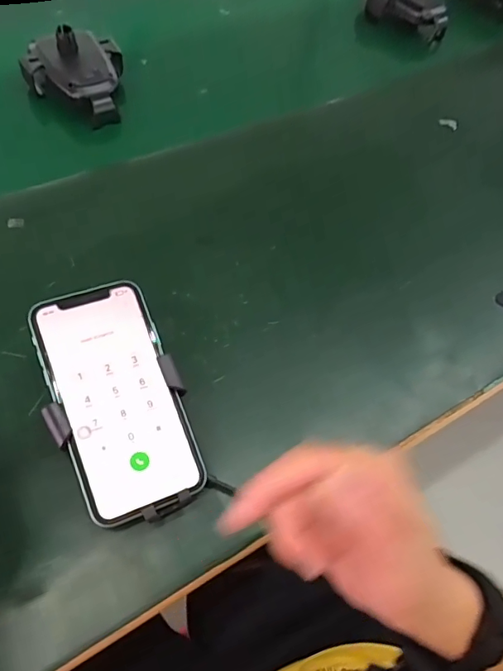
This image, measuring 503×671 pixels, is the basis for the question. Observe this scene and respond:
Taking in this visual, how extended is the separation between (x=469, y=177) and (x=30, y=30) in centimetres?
48.6

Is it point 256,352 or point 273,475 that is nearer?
point 273,475

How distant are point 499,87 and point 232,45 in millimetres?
314

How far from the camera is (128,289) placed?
32.2 centimetres

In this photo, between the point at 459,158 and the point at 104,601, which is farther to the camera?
the point at 459,158

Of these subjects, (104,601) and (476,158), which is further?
(476,158)

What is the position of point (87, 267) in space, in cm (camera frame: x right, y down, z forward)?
(-13.4, -5.4, 38.5)

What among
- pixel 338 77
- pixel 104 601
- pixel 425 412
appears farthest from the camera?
pixel 338 77

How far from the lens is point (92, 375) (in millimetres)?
302

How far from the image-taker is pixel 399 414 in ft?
1.18

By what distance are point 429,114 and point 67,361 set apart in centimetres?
47.7

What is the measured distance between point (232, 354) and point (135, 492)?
0.433 ft

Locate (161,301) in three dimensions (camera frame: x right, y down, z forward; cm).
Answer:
(-7.3, -2.7, 38.3)

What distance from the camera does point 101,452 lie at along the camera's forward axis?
0.29 meters

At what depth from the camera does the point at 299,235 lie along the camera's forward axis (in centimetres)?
44.1

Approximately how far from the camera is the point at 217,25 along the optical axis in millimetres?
604

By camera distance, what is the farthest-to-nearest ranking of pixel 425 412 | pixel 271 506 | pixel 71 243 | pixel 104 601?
1. pixel 71 243
2. pixel 425 412
3. pixel 104 601
4. pixel 271 506

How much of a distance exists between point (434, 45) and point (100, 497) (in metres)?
0.66

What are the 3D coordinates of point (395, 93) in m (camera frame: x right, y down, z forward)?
(0.161, -0.270, 0.565)

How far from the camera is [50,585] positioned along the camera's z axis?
0.28 meters

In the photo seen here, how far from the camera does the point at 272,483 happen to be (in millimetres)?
199

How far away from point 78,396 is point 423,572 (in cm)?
21.6

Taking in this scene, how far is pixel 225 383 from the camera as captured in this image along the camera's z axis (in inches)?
14.20
